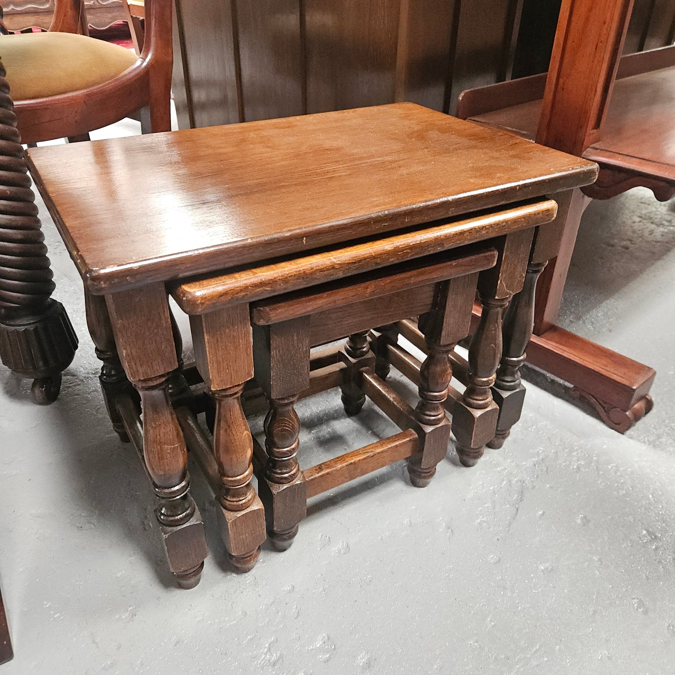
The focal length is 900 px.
The square leg block near (185,544) sits 939 mm from the camera.
The depth of point (511,190) is 920 mm.
In this image, the depth of the oak nesting table near (303,289) is roughly 860 mm.
The oak nesting table near (303,289) and the square leg block near (185,544) sit about 301 mm from each other.
The distance from the camera to point (242,344) comes out to 838 mm.
Along the camera's viewing axis, point (339,290) is 859 mm out.
In this image, the depth of point (39,279) is roughly 1209 mm.
The distance of point (339,290) from point (511,190) is about 213 mm.
